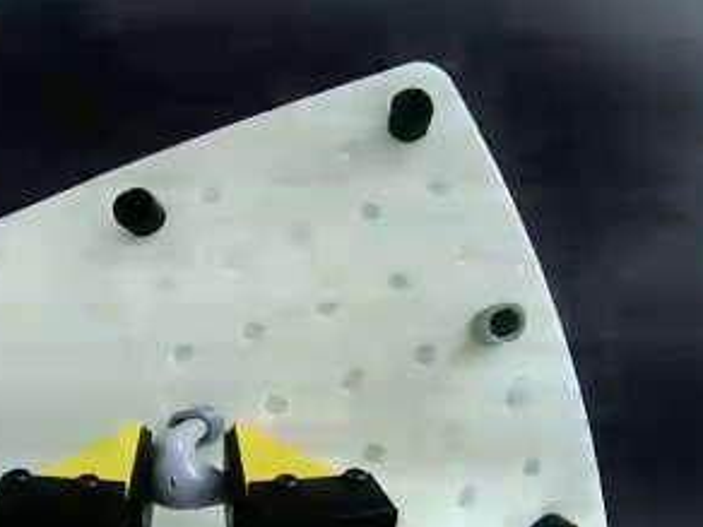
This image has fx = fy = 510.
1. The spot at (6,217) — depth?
135 mm
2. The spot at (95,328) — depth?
128 mm
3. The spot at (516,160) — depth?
149 mm
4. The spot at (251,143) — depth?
142 mm
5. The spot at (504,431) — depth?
126 mm
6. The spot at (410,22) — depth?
160 mm
